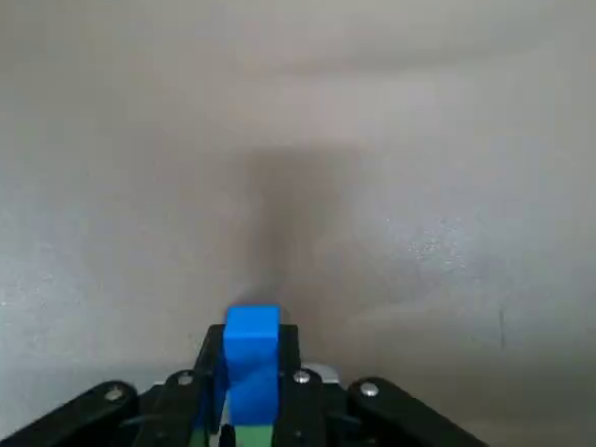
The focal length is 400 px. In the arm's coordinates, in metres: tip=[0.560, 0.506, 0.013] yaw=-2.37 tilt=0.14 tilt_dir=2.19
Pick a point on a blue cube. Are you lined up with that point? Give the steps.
Blue cube: at (252, 336)
Spot straight below the gripper: (256, 341)
Offset right in the image ~ 0.001 m
Offset up in the image ~ 0.015 m
Image right, in the arm's axes = (cos(yaw), sin(yaw)) = (cos(-2.37), sin(-2.37)) = (-0.717, -0.697)
Image up, in the arm's axes = (-sin(yaw), cos(yaw)) = (0.697, -0.717)
Move = offset right * image right + offset up * image up = 0.001 * (-0.717, -0.697) + 0.015 * (0.697, -0.717) = (0.010, -0.011) m
Target = tip + move = (0.560, 0.506) + (0.010, -0.011) = (0.570, 0.495) m
Length of the move = sqrt(0.010**2 + (-0.011)**2) = 0.015 m
Lined up (within 0.02 m)? 0.015 < 0.02, so yes
